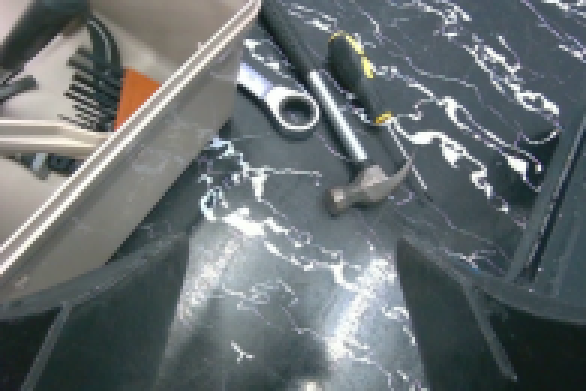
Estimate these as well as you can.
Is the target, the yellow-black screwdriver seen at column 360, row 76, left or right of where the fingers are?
right
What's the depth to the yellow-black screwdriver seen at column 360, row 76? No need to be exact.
approx. 287 millimetres
